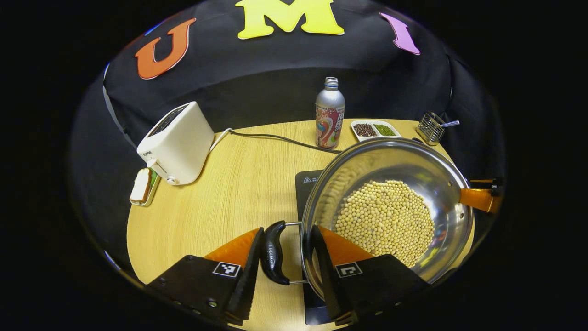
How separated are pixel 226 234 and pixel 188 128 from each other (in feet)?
0.942

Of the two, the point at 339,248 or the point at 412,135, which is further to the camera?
the point at 412,135

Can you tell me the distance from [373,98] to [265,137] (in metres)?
0.452

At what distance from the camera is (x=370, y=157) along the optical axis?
0.184m

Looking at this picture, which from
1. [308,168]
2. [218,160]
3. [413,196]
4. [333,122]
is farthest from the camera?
[218,160]

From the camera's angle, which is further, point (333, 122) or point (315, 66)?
point (315, 66)

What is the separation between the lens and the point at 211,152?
380 millimetres

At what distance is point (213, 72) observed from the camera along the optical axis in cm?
32.2

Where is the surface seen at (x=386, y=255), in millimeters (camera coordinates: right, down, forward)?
(63, 66, 67)

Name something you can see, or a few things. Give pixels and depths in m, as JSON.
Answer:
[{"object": "round wooden table", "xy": [220, 193], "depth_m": 0.288}, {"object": "bottle", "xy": [329, 113], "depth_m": 0.255}, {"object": "white toaster", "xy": [176, 142], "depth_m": 0.238}]

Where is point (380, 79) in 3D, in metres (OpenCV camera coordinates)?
(0.330, -0.380, 0.381)

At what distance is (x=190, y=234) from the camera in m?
0.223

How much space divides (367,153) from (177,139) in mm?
360

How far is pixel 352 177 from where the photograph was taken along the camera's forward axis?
0.194 metres

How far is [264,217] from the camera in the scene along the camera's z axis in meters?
0.250

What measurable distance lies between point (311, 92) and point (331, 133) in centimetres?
25.1

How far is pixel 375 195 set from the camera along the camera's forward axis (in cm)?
19.3

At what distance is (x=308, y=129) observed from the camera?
1.322ft
